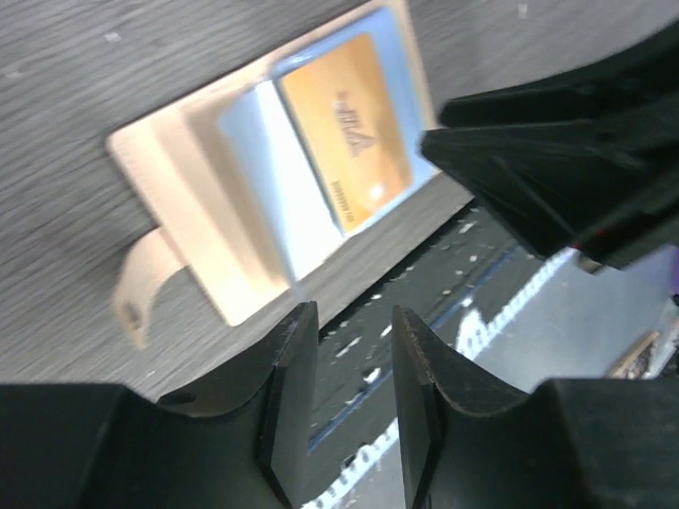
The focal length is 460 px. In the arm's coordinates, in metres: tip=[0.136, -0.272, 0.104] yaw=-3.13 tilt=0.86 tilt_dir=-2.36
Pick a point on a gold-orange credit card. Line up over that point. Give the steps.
Gold-orange credit card: at (333, 89)
Where the gripper would land: (231, 248)
Error right in the image ≈ 0.052 m
Error up in the image ≈ 0.070 m
Image right, in the arm's axes = (cos(yaw), sin(yaw)) = (cos(-3.13), sin(-3.13)) = (-1.000, -0.012)
Image up, in the arm's axes = (-sin(yaw), cos(yaw)) = (0.012, -1.000)
Move = error right × image right + error up × image up = 0.052 × (-1.000, -0.012) + 0.070 × (0.012, -1.000) = (-0.051, -0.071) m
Target = tip + move = (0.136, -0.272) + (-0.051, -0.071) = (0.085, -0.343) m
Distance to move = √((-0.051)² + (-0.071)²) = 0.087 m
Lined up before the move (within 0.02 m)? 0.087 ≥ 0.02, so no
